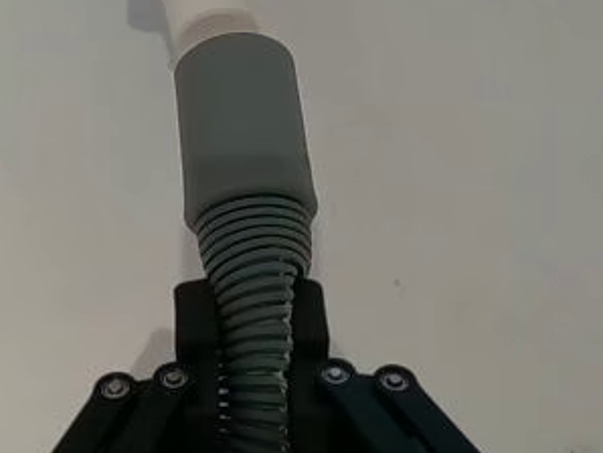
**Question:** What's nearer the camera in this picture, the surface at (x=201, y=102) or the surface at (x=282, y=19)?
**Answer:** the surface at (x=201, y=102)

**Question:** Tell me how far it is between the surface at (x=282, y=19) and the surface at (x=288, y=387).
**Answer:** roughly 20.7 centimeters

**Question:** Determine the additional camera distance of the surface at (x=510, y=59) over the surface at (x=288, y=387).
**Answer:** roughly 18.8 centimeters

**Question:** If I'm looking through this camera, how far away is the surface at (x=211, y=15)?
**Answer:** roughly 19.3 centimeters

**Question:** how far away is the surface at (x=108, y=45) from the camera in this shot
**Answer:** roughly 29.1 centimeters

**Question:** Checking: how far is the surface at (x=492, y=332) from my camera right now?
**Answer:** roughly 27.3 centimeters

